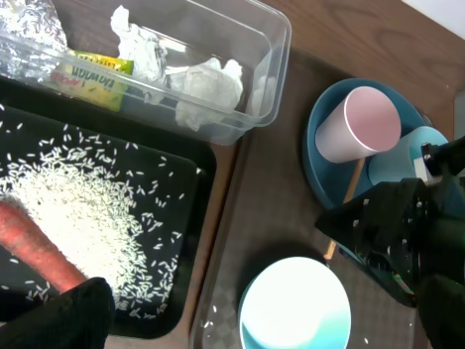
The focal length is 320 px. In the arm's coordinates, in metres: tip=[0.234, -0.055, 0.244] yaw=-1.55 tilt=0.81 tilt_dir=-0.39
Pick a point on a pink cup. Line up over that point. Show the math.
Pink cup: at (365, 125)
Going straight down, the gripper lands at: (162, 273)
Error right in the image ≈ 0.189 m
Error up in the image ≈ 0.158 m
Image right, in the arm's axes = (cos(yaw), sin(yaw)) = (cos(-1.55), sin(-1.55)) = (0.021, -1.000)
Image up, in the arm's axes = (-sin(yaw), cos(yaw)) = (1.000, 0.021)
Move = error right * image right + error up * image up = 0.189 * (0.021, -1.000) + 0.158 * (1.000, 0.021) = (0.162, -0.186) m
Goal = tip + move = (0.234, -0.055) + (0.162, -0.186) = (0.396, -0.241) m
Length of the move = sqrt(0.162^2 + (-0.186)^2) = 0.247 m
Lined up before moving (within 0.02 m)? 0.247 >= 0.02, so no
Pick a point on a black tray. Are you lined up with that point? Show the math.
Black tray: at (167, 253)
Going straight down, the gripper lands at: (162, 273)
Error right in the image ≈ 0.002 m
Error up in the image ≈ 0.019 m
Image right, in the arm's axes = (cos(yaw), sin(yaw)) = (cos(-1.55), sin(-1.55)) = (0.021, -1.000)
Image up, in the arm's axes = (-sin(yaw), cos(yaw)) = (1.000, 0.021)
Move = error right * image right + error up * image up = 0.002 * (0.021, -1.000) + 0.019 * (1.000, 0.021) = (0.019, -0.002) m
Goal = tip + move = (0.234, -0.055) + (0.019, -0.002) = (0.253, -0.057) m
Length of the move = sqrt(0.019^2 + (-0.002)^2) = 0.019 m
Lined up (within 0.02 m)? 0.019 < 0.02, so yes
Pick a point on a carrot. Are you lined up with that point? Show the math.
Carrot: at (29, 243)
Going straight down, the gripper lands at: (162, 273)
Error right in the image ≈ -0.113 m
Error up in the image ≈ 0.023 m
Image right, in the arm's axes = (cos(yaw), sin(yaw)) = (cos(-1.55), sin(-1.55)) = (0.021, -1.000)
Image up, in the arm's axes = (-sin(yaw), cos(yaw)) = (1.000, 0.021)
Move = error right * image right + error up * image up = -0.113 * (0.021, -1.000) + 0.023 * (1.000, 0.021) = (0.021, 0.113) m
Goal = tip + move = (0.234, -0.055) + (0.021, 0.113) = (0.255, 0.058) m
Length of the move = sqrt(0.021^2 + 0.113^2) = 0.115 m
Lined up (within 0.02 m)? 0.115 >= 0.02, so no
